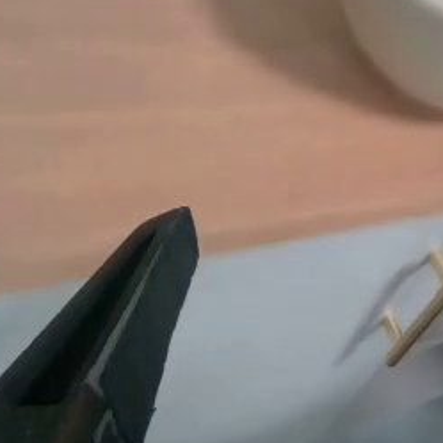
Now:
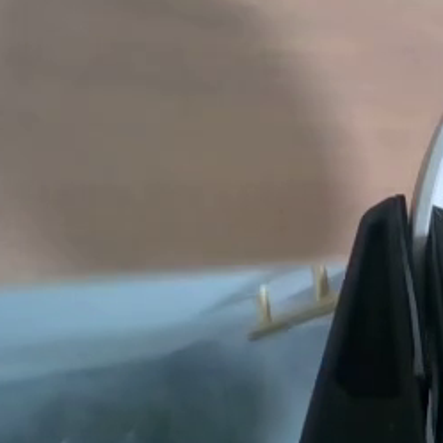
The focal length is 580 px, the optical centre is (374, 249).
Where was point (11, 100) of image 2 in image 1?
[192, 113]
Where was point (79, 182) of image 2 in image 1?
[253, 158]
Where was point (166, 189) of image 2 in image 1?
[316, 156]
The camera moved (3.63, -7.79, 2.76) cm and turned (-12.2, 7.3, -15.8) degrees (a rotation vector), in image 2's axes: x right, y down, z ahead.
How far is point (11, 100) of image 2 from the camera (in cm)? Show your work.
Match in image 1: (192, 113)
Lens distortion: too large to triangulate
Depth: about 18.0 cm
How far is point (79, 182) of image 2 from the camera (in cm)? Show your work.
Match in image 1: (253, 158)
Lens distortion: small
Corrected for the turn = (253, 158) rotated by (12.2, -7.3, 15.8) degrees = (214, -23)
Parallax in y = -23 - 182 = -205 px
Pixels from centre = -23 - 249 = -272 px
Depth = (focal length * move down - pixels from centre * move ahead) / parallax = (580 * (-7.79) - (-272) * 2.76) / (-205) = (-4518.2 - (-750.72)) / (-205) = -3767.48 / (-205) = 18.4 cm
